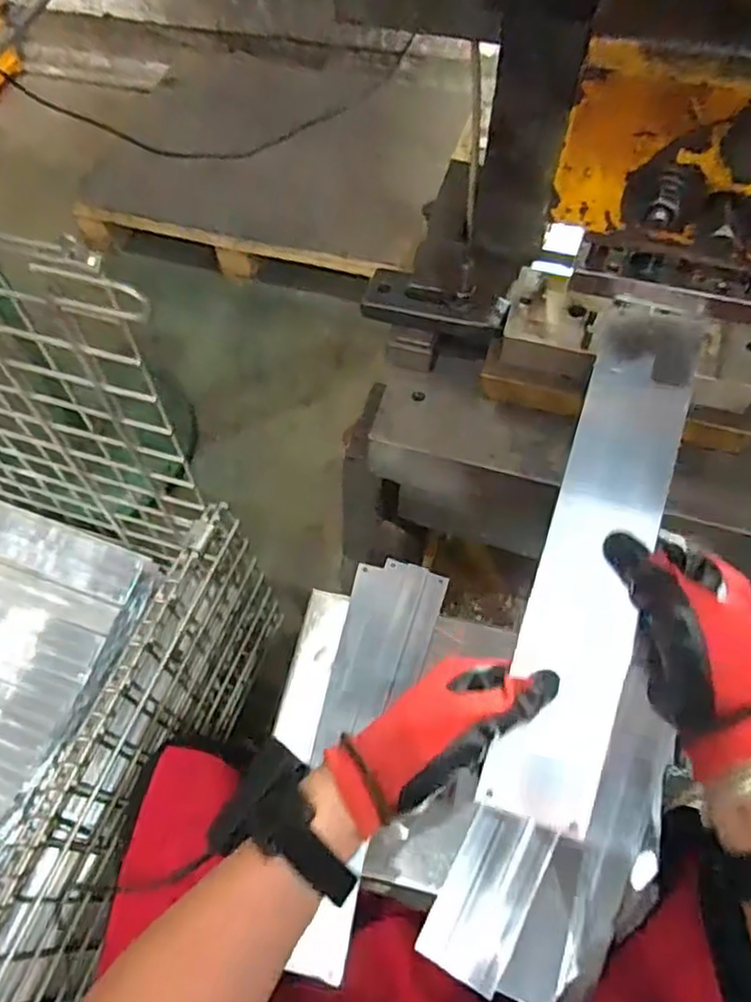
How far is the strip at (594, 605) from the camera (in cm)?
42.9
